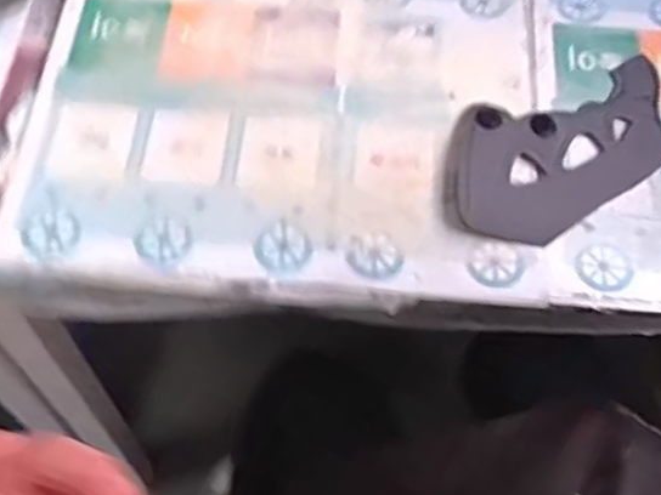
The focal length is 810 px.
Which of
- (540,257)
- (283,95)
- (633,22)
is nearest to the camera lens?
(540,257)

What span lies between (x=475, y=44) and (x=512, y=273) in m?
0.223

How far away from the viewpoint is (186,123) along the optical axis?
0.626 m

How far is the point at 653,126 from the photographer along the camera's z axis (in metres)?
0.638

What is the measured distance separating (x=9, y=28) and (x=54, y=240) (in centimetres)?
20.9

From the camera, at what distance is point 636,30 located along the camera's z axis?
0.702 meters

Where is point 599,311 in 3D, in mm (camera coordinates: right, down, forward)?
(188, 45, 564)

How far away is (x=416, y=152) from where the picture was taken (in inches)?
24.20

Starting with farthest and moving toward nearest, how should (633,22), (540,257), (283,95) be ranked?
1. (633,22)
2. (283,95)
3. (540,257)

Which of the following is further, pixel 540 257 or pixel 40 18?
pixel 40 18

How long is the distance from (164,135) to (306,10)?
0.587ft

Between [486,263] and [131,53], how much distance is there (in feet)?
1.105

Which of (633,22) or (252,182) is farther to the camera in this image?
(633,22)

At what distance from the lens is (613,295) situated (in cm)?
56.4

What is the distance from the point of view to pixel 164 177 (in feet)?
1.973

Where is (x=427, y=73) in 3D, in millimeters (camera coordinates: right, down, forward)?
(80, -145, 667)

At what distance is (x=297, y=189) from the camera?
0.593 metres

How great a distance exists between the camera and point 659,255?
1.919 ft

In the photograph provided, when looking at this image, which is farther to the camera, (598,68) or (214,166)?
(598,68)

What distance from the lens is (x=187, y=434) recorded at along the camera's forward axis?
1.262m

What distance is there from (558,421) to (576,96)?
290 mm

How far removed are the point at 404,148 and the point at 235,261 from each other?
16.0 cm

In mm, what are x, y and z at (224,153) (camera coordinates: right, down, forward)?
(-80, -71, 610)
